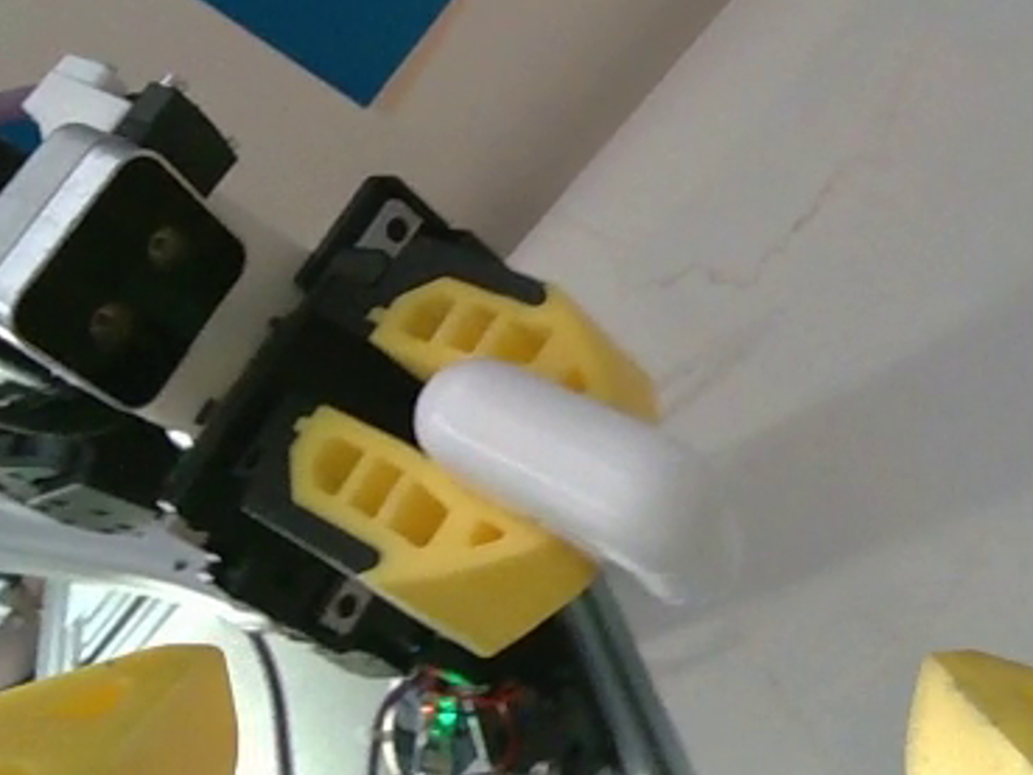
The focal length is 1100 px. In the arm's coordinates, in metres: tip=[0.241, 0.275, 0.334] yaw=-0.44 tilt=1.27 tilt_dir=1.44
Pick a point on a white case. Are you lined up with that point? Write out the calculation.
White case: at (569, 465)
Where the gripper would land if it went straight down: below the image
Offset right in the image ≈ -0.040 m
Offset up in the image ≈ 0.056 m
Image right, in the arm's axes = (cos(yaw), sin(yaw)) = (cos(-0.44), sin(-0.44)) = (0.905, -0.426)
Image up, in the arm's axes = (-sin(yaw), cos(yaw)) = (0.426, 0.905)
Move = offset right × image right + offset up × image up = -0.040 × (0.905, -0.426) + 0.056 × (0.426, 0.905) = (-0.012, 0.068) m
New position = tip + move = (0.241, 0.275) + (-0.012, 0.068) = (0.229, 0.343) m
Distance to move = √((-0.012)² + 0.068²) = 0.069 m
Lined up (within 0.02 m)? 0.069 ≥ 0.02, so no
